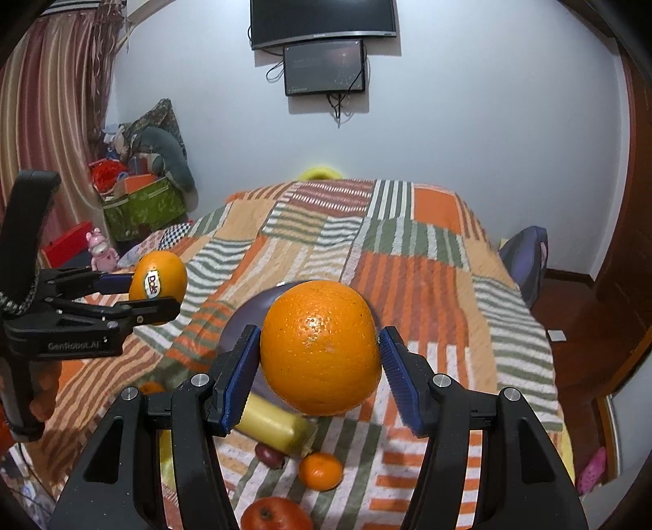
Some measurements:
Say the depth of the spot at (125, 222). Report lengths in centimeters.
120.4 centimeters, roughly.
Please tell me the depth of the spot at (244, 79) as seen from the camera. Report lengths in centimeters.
Approximately 105.9 centimeters.
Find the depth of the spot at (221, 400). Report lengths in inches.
It's roughly 2.5 inches from the lens.
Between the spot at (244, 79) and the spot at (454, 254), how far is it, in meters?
1.383 meters
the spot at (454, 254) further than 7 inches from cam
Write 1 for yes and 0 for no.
1
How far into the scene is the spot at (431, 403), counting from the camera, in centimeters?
6.4 centimeters, roughly.
